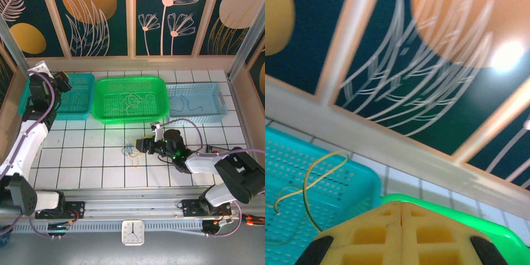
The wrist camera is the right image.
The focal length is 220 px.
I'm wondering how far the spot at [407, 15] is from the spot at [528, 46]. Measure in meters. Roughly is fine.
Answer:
0.21 m
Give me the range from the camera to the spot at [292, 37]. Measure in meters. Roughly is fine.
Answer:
0.38 m
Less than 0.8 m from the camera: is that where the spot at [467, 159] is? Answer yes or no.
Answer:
yes
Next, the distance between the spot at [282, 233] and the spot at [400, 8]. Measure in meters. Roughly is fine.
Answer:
0.41 m
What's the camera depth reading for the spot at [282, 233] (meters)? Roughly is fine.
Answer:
0.35 m
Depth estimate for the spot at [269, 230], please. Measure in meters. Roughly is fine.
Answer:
0.34 m
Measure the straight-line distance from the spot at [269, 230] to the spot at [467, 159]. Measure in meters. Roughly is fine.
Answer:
0.44 m
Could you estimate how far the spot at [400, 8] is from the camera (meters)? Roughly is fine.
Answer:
0.35 m
